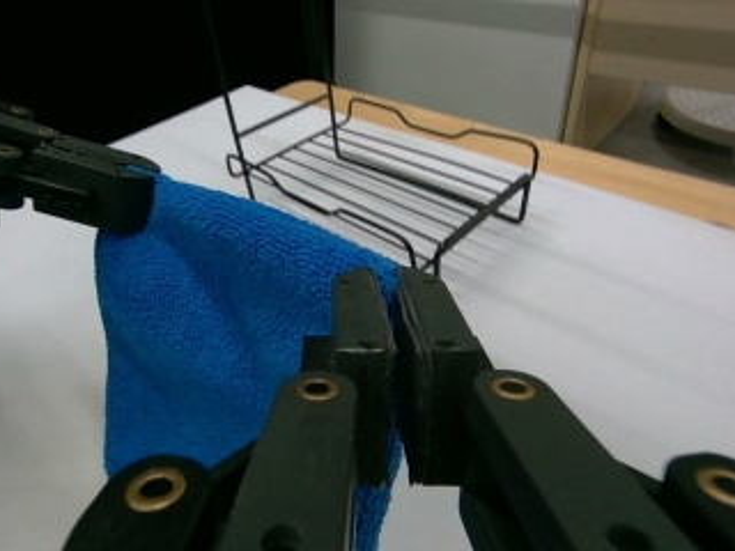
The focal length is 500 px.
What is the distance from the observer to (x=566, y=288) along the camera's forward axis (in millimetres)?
329

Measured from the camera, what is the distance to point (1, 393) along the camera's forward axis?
11.44 inches

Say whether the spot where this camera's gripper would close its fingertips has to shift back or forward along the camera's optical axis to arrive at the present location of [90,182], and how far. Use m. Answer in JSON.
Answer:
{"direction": "forward", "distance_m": 0.056}

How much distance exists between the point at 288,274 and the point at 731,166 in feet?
5.938

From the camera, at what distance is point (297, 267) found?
0.132 m

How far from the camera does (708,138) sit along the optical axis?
1.555m

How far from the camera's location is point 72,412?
10.93 inches

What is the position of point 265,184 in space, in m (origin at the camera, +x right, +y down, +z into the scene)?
(-0.096, -0.085, 0.464)

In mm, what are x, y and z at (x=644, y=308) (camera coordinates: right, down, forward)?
(167, 20, 311)

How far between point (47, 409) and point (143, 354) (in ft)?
0.509

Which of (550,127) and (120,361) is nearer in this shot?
(120,361)

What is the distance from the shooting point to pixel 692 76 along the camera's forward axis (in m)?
1.235

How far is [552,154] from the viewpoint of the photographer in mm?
499

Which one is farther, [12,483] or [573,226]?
[573,226]

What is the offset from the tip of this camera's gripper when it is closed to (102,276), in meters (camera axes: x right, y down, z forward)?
(-0.104, -0.006, 0.072)

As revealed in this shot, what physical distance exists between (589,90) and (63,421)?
1545 millimetres

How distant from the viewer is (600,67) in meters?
1.358

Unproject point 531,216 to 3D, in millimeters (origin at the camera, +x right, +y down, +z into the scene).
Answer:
(126, -45, 392)

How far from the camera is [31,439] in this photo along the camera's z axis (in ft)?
0.866

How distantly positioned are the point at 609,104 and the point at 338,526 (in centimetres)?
185.6

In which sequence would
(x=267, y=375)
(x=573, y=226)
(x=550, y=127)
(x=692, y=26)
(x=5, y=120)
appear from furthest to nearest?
(x=550, y=127) > (x=692, y=26) > (x=573, y=226) > (x=5, y=120) > (x=267, y=375)

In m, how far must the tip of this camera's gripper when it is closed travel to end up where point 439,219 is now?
0.295

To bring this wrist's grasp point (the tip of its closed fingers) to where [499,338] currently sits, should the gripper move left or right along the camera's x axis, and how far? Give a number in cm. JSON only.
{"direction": "right", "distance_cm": 7.5}

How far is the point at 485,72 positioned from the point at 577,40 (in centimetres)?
27.9

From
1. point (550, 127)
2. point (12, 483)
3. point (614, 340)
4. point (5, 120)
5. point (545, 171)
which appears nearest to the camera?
point (5, 120)

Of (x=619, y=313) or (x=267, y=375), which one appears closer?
(x=267, y=375)

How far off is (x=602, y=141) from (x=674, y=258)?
5.122 feet
